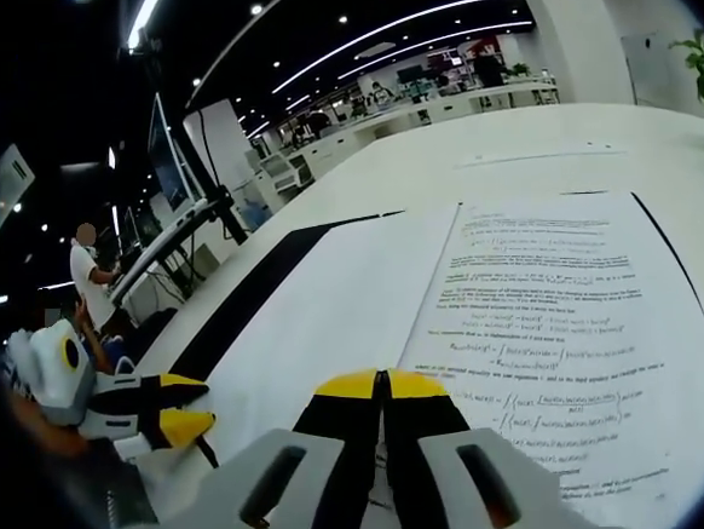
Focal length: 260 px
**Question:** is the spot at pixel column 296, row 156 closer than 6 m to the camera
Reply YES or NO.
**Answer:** YES.

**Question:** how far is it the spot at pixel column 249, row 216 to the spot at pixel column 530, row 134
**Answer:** Approximately 3.91 m.

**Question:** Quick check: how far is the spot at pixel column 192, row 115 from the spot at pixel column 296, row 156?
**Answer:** Approximately 2.56 m.

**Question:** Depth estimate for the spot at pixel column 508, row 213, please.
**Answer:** Approximately 0.19 m.

